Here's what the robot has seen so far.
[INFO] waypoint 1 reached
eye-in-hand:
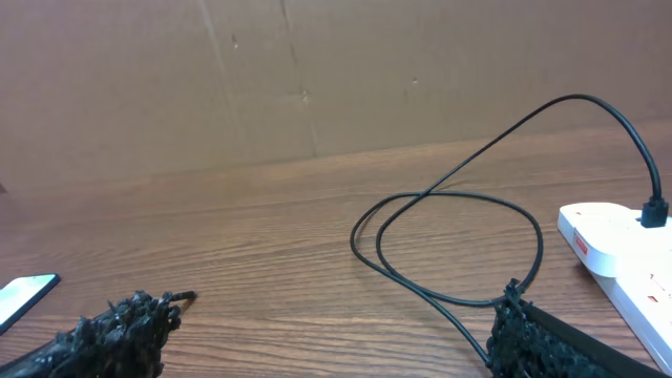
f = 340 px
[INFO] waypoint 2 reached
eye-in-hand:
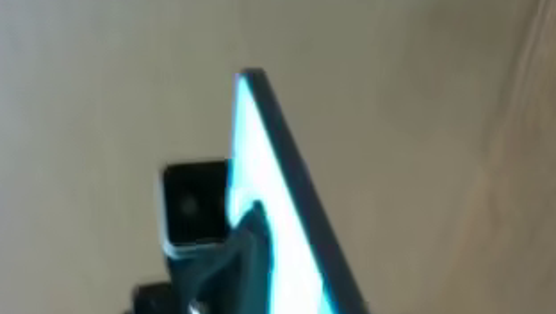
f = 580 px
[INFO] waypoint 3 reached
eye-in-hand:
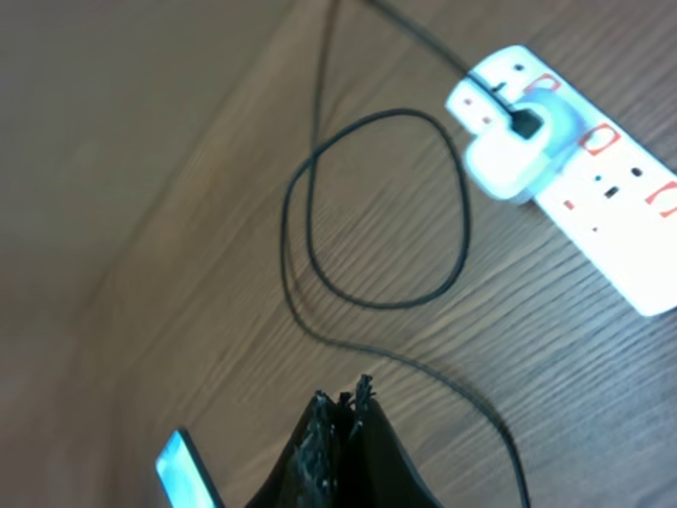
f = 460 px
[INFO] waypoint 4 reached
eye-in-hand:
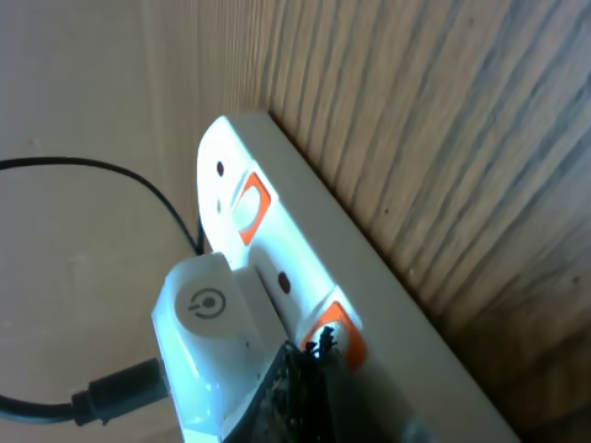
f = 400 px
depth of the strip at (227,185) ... 146 mm
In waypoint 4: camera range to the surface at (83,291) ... 594 mm
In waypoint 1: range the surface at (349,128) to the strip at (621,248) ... 438 mm
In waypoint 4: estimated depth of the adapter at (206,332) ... 103 mm
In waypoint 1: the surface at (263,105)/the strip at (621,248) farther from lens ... The surface at (263,105)
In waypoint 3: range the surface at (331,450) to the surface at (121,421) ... 702 mm
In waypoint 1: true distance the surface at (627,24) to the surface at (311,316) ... 574 mm
